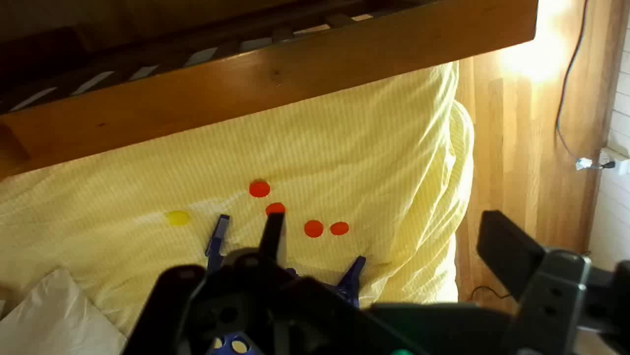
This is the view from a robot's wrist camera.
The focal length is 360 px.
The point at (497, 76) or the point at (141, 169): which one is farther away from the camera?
Of the point at (497, 76) and the point at (141, 169), the one with the larger depth is the point at (497, 76).
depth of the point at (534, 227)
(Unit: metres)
The range from the camera to the point at (534, 227) is 1.83 meters.
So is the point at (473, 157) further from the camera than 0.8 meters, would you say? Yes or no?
yes
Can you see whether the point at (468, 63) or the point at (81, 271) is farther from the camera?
As for the point at (468, 63) and the point at (81, 271), the farther away is the point at (468, 63).
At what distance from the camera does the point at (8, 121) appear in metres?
The distance between the lens and the point at (8, 121) is 0.38 meters.
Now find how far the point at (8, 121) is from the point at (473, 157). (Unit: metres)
distance from the point at (473, 157) to the point at (8, 121) is roughly 1.56 meters
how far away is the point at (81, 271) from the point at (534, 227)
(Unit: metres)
In the real scene, the point at (534, 227) and the point at (81, 271) are separated by 1.93 meters, point to point.
